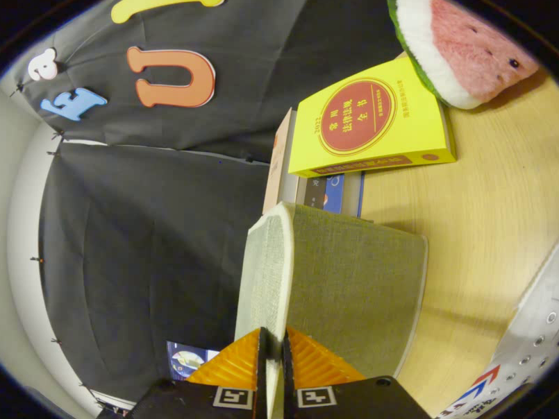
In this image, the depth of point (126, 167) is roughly 886 mm.
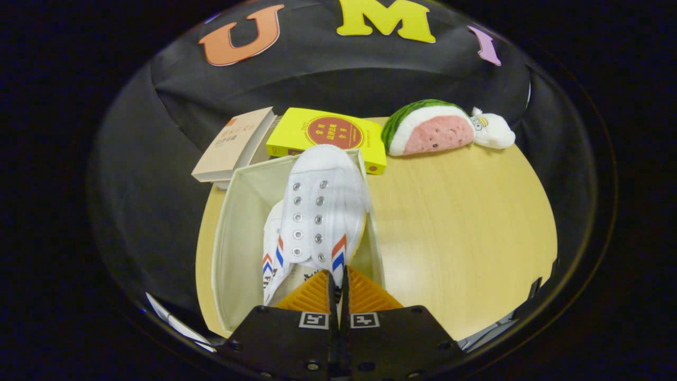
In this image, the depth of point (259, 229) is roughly 260 mm.
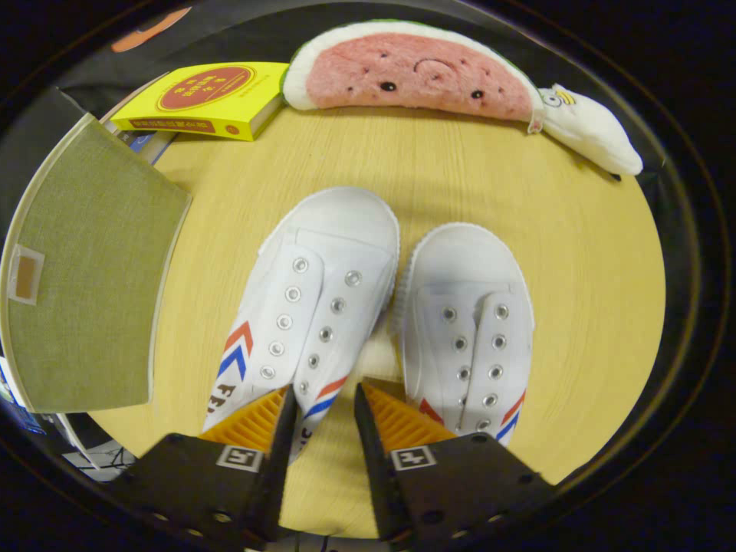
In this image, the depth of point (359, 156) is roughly 202 mm.
